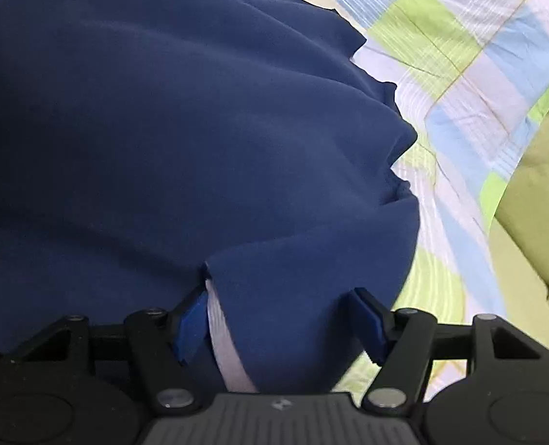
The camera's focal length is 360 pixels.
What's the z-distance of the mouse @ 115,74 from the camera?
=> I can't answer that: there isn't a mouse in the photo.
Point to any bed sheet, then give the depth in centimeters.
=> 459,41, 51.4 cm
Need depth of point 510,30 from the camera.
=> 48.1 cm
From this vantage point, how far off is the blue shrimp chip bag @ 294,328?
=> I don't see the blue shrimp chip bag anywhere in the frame.
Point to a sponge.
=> I can't see the sponge here.
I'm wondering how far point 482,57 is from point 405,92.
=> 17.5 cm
